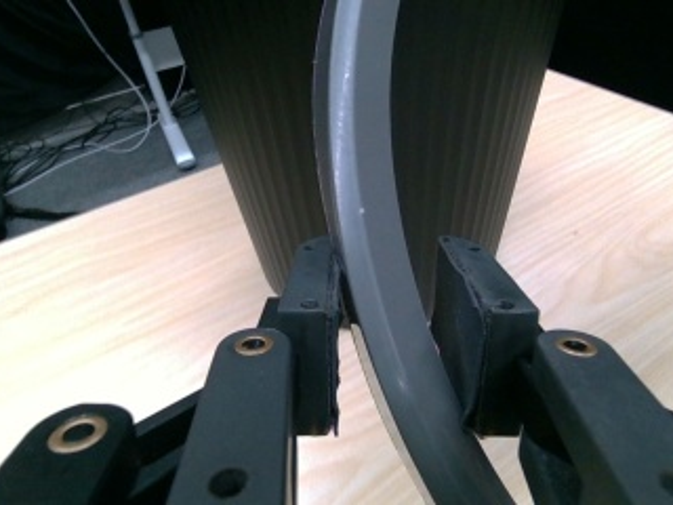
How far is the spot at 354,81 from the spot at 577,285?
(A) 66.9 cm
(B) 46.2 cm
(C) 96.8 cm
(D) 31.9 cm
(D) 31.9 cm
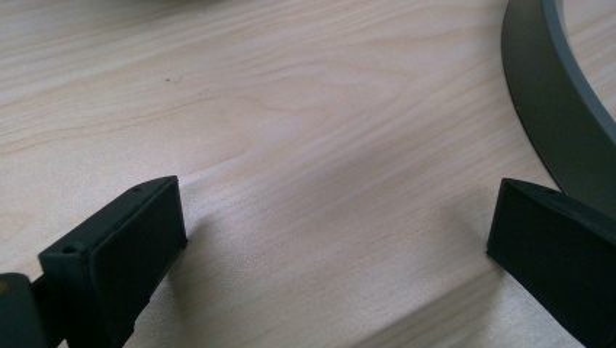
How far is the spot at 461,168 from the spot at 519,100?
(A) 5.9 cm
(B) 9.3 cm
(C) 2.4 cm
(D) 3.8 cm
(D) 3.8 cm
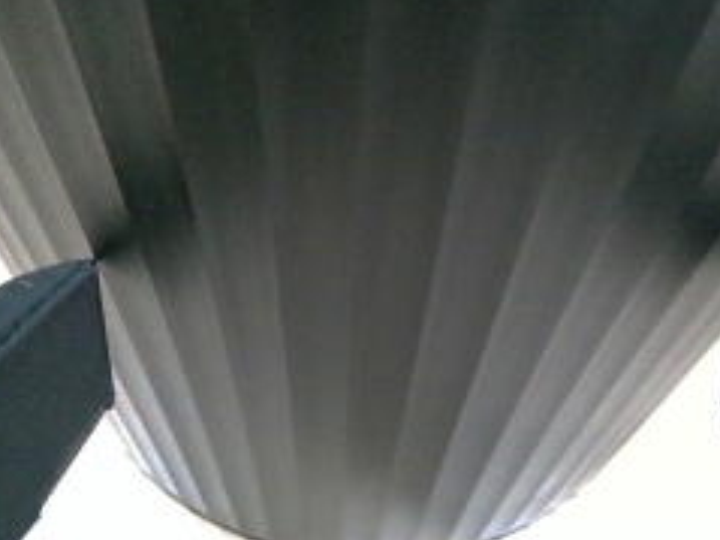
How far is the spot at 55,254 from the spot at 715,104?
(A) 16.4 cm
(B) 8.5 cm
(B) 8.5 cm
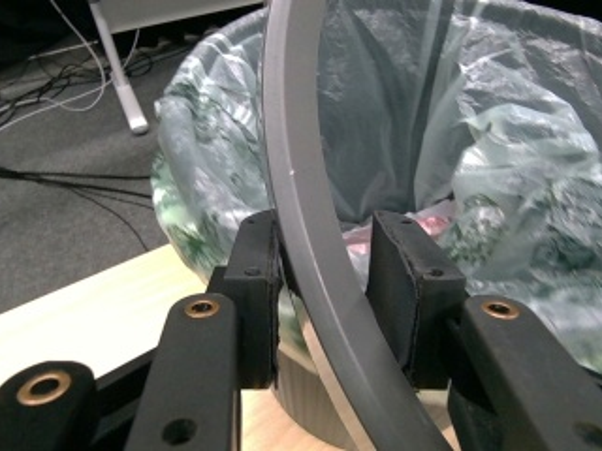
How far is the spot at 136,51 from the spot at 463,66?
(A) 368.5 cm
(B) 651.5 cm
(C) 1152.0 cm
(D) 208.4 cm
(D) 208.4 cm
